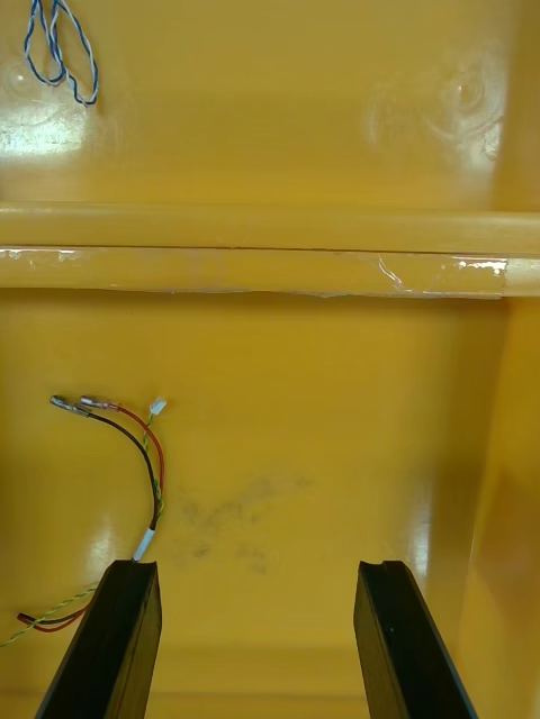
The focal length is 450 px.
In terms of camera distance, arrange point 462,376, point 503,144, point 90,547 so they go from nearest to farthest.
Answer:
point 503,144, point 462,376, point 90,547

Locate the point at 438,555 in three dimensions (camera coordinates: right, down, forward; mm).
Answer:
(108, 119, 267)

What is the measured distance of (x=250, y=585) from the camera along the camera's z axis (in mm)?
271

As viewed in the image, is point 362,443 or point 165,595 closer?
point 362,443

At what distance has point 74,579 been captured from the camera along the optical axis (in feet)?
0.89

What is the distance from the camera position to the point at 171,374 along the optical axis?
238 mm

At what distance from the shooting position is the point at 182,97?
0.675ft

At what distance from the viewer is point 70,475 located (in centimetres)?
25.3

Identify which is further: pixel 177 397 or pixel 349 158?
pixel 177 397

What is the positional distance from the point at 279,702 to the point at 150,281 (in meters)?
0.29

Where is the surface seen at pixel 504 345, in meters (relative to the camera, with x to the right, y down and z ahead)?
(0.130, -0.007, 0.235)

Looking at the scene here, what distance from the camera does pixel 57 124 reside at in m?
0.21

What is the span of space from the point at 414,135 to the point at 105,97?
147mm

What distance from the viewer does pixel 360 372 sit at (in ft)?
0.78

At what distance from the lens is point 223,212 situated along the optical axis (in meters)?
0.16

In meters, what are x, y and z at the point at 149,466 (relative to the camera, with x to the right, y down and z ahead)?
(-0.063, 0.061, 0.251)

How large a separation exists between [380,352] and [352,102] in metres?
0.12

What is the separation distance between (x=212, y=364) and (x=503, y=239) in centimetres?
14.5

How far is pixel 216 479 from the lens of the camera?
0.25 m

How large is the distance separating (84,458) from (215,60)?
0.705 feet

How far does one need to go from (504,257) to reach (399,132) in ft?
0.29

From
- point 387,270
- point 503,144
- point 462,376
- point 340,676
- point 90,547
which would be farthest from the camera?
point 340,676

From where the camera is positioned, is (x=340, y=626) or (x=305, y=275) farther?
(x=340, y=626)
